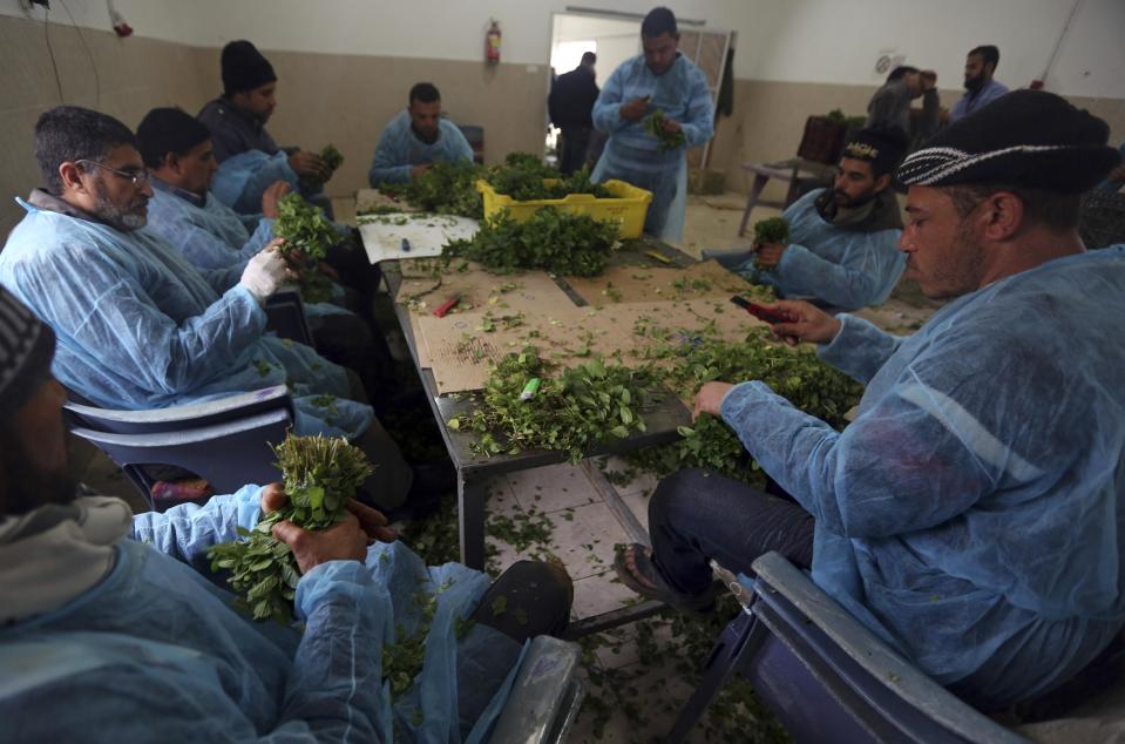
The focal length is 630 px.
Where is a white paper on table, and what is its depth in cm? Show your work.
Position in the image: (413, 232)
Endpoints: (364, 241), (479, 227)
Size in pixels = √((479 − 364)² + (241 − 227)²) = 116 px
True size ≈ 38.8 cm
Distance = focal length × true size ÷ size in pixels = 630 × 38.8 ÷ 116 = 210.7 cm
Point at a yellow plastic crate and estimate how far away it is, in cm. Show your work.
Position in the image: (580, 204)
Endpoints: (486, 200), (648, 209)
Size in pixels = √((648 − 486)² + (209 − 200)²) = 162 px
True size ≈ 54.4 cm
Distance = focal length × true size ÷ size in pixels = 630 × 54.4 ÷ 162 = 211.6 cm
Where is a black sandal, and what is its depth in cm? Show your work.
Position in the image: (657, 582)
Endpoints: (615, 555), (709, 611)
Size in pixels = √((709 − 615)² + (611 − 555)²) = 109 px
True size ≈ 26.7 cm
Distance = focal length × true size ÷ size in pixels = 630 × 26.7 ÷ 109 = 154.3 cm
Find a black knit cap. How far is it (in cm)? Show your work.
Position in the image: (169, 134)
Endpoints: (137, 143), (205, 124)
Size in pixels = √((205 − 137)² + (143 − 124)²) = 71 px
True size ≈ 19.7 cm
Distance = focal length × true size ÷ size in pixels = 630 × 19.7 ÷ 71 = 174.8 cm
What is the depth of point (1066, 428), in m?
0.90
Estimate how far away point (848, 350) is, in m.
1.38
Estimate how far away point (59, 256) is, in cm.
126.0
